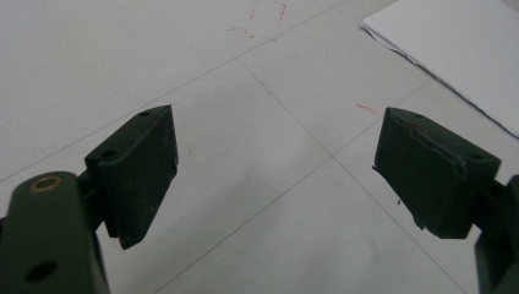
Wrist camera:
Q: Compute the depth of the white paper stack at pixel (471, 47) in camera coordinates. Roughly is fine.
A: 7 inches
